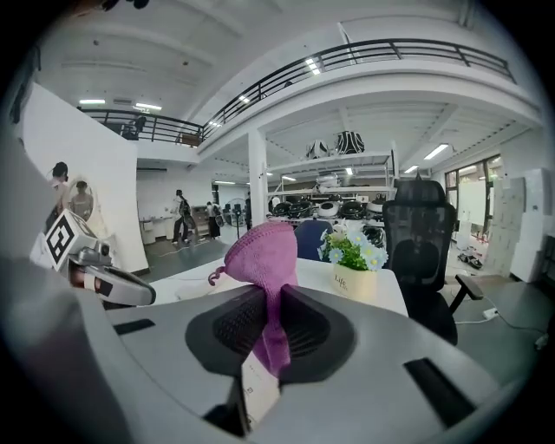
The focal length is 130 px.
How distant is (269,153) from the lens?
11.568 ft

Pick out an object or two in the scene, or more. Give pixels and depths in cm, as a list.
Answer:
- cloth [264,252]: 10.6 cm

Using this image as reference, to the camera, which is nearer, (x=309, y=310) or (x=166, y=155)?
(x=309, y=310)

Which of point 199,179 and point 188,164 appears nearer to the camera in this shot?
point 188,164

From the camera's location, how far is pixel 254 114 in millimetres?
2019

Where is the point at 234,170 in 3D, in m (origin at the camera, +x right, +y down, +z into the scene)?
(-1.572, -1.872, 4.656)

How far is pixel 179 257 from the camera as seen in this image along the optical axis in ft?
7.998

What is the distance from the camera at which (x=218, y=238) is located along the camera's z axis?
13.484ft

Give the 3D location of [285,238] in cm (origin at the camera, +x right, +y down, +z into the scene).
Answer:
(0.8, 1.7, 11.2)

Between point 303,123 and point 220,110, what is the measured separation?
7.735 ft

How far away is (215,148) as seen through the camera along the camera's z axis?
9.502 feet

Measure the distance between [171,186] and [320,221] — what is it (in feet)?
15.650

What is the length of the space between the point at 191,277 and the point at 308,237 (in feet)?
3.097

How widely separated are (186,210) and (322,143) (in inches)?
144.48

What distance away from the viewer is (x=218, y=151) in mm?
2956

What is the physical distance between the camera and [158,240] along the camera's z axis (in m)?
3.413

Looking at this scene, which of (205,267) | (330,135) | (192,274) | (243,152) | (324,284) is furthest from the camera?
(243,152)

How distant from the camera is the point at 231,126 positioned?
2.327 meters
